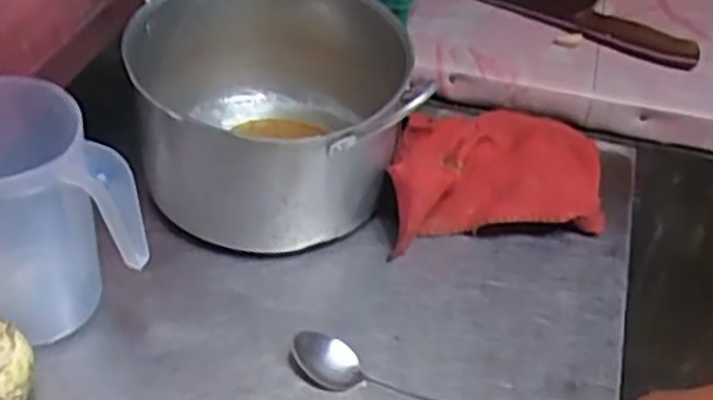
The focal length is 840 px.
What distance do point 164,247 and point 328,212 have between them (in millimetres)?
141

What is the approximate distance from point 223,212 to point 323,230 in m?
0.08

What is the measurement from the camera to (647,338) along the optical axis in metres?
0.97

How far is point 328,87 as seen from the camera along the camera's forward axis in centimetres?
81.5

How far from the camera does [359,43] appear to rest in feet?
2.62

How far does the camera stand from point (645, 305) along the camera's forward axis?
945 mm

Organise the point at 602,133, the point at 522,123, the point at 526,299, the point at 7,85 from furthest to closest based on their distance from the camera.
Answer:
the point at 602,133 > the point at 522,123 > the point at 526,299 > the point at 7,85

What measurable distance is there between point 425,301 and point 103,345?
24.3 centimetres

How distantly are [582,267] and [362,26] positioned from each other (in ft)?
0.98

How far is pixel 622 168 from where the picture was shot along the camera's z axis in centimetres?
81.2

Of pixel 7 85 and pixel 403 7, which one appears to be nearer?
pixel 7 85

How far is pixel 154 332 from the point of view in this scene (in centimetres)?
61.2

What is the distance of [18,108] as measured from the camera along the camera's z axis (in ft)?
1.78

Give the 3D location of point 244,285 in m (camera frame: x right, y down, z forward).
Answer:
(-0.087, 0.067, 0.647)

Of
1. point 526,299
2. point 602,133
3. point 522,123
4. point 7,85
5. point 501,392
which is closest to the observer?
point 7,85

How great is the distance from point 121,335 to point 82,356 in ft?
0.10

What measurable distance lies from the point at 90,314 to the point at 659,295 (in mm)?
619

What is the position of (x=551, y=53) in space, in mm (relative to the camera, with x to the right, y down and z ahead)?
(198, -150, 866)

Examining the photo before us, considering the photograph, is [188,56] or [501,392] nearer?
[501,392]

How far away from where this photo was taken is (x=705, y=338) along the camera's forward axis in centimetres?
94.1

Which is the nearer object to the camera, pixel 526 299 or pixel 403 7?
pixel 526 299

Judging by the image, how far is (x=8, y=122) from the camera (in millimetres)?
546

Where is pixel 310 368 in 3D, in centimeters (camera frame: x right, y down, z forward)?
(-3.2, 11.7, 58.0)
